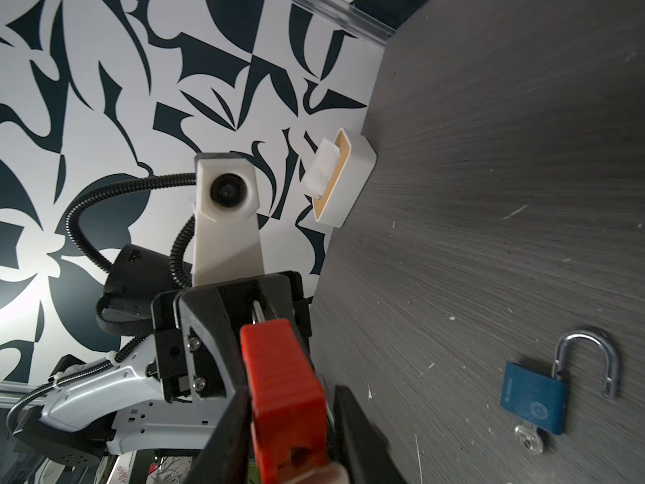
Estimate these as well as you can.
1. Distance from camera: which is greater, the small key at column 528, row 440 or point column 200, row 67?
point column 200, row 67
2. Distance from camera: which is greater, point column 575, row 170 or point column 94, row 130?
point column 94, row 130
3. Distance from camera: which is greater, point column 20, row 403 or point column 339, row 48?
point column 339, row 48
4. the camera and point column 472, row 206 more than 0.4 m apart? True or false?
false
5. Range to point column 477, row 132?
around 0.343 m
6. Straight-line distance, the small key at column 528, row 440 to point column 94, row 130?
around 0.809 m
